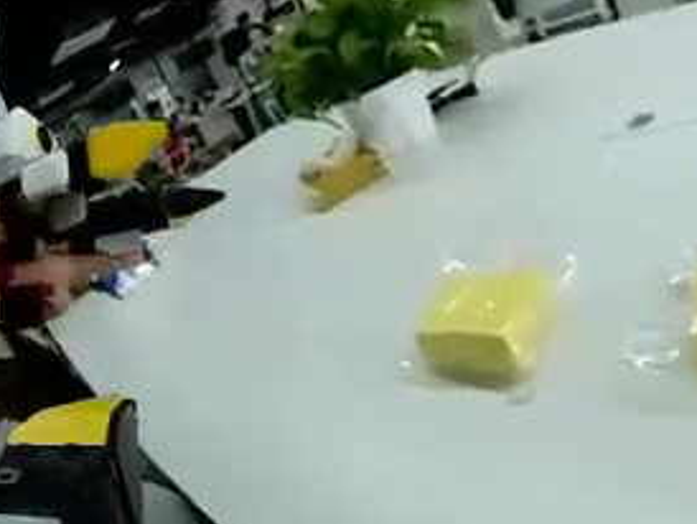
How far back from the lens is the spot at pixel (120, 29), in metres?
The spot at pixel (120, 29) sits about 5.370 metres away.
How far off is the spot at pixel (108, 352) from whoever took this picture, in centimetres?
84.0 centimetres or so.
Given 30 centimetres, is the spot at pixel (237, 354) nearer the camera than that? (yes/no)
No.
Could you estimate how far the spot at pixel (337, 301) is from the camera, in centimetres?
About 59.4 centimetres.
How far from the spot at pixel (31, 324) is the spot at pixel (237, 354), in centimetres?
It comes to 29.5 centimetres.
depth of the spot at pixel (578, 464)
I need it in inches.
It's about 10.6 inches away.
